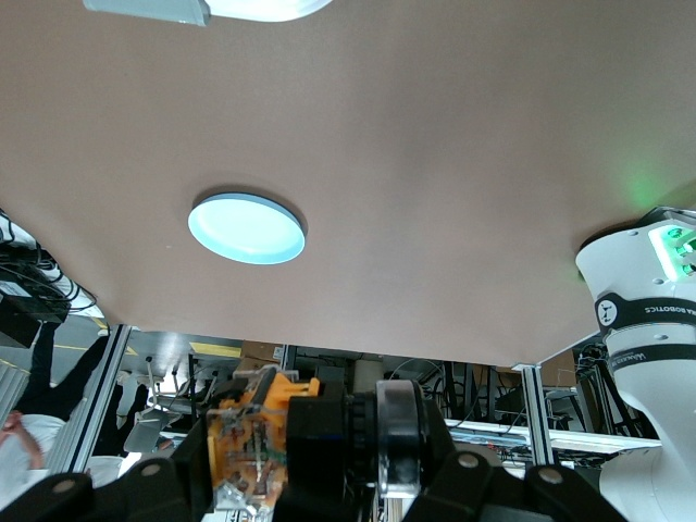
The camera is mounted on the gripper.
Can you measure the surface at [81, 437] to the surface at [611, 290]? Use centimetres. Format: JSON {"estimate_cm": 121.8}
How far does the camera sit from the surface at [531, 184]? Use centimetres. Format: JSON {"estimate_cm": 56.0}
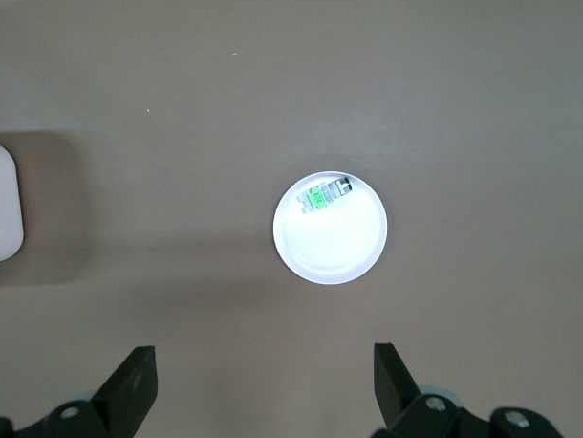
Can you measure the surface at [140, 181] to the surface at [474, 405]? Use centimetres. Format: JSON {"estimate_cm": 69.2}
How far does the camera sit from the surface at [244, 115]? Use centimetres. Format: JSON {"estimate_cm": 59.7}
